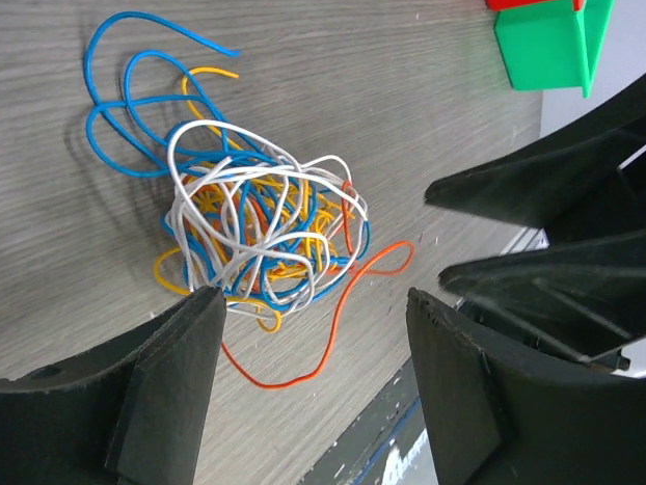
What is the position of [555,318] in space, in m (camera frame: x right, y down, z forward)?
(0.106, 0.035, 0.184)

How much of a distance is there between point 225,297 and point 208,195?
4.4 centimetres

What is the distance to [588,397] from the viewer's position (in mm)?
49

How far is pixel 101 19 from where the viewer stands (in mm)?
147

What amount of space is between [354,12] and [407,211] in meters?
0.155

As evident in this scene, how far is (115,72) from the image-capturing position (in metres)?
0.153

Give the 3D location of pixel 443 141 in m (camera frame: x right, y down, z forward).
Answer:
(0.110, -0.092, 0.371)

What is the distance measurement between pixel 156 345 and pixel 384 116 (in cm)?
24.8

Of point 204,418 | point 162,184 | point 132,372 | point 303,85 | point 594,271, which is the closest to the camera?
point 132,372

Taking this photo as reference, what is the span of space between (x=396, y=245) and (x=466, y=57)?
198 mm

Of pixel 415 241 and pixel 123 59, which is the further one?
pixel 415 241

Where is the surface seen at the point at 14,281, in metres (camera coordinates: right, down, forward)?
(-0.107, 0.014, 0.139)

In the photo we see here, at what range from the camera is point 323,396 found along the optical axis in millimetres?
291

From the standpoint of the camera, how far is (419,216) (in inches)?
14.08

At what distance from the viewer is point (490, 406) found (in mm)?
76

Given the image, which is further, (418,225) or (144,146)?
(418,225)

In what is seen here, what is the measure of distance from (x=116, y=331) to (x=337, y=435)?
207 mm

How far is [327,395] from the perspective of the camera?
294mm

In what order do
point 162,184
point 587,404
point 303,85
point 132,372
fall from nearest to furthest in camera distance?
point 587,404 → point 132,372 → point 162,184 → point 303,85

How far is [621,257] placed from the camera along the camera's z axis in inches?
5.81

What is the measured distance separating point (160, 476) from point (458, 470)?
0.068 meters

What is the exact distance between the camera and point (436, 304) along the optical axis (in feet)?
0.389

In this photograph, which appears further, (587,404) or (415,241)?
(415,241)
